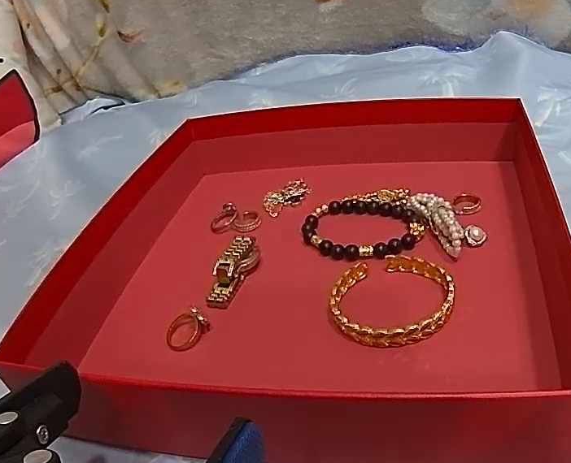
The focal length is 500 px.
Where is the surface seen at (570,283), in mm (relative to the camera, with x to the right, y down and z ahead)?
(106, 18, 167)

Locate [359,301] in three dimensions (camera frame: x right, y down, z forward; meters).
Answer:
(0.036, 0.034, 0.240)

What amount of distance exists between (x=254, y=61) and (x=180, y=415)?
47.5cm

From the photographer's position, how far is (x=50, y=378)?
144 millimetres

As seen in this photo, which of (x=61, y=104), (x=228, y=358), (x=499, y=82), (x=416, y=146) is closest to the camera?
(x=228, y=358)

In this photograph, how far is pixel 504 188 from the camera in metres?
0.30

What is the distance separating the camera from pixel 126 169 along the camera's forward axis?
0.43m

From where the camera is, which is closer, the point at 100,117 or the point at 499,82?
the point at 499,82

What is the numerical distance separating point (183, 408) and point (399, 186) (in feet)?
0.71

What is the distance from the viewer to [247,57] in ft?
1.84

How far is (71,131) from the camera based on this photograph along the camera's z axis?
1.753 ft

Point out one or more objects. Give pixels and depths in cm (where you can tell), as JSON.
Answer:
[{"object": "dark bead bracelet", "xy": [359, 229]}, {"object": "gold chain", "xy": [287, 195]}, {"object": "gold watch", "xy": [231, 268], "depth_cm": 26.5}, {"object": "gold bangle", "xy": [391, 300]}, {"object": "red tray", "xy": [425, 430], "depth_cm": 14.1}, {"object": "gold ring", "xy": [184, 330]}]

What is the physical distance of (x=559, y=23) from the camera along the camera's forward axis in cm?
42.4

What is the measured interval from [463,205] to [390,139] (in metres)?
0.08

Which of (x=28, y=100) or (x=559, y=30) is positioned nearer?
(x=559, y=30)

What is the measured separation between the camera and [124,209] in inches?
11.71

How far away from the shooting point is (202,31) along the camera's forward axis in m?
0.55

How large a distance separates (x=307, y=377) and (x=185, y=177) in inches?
8.05
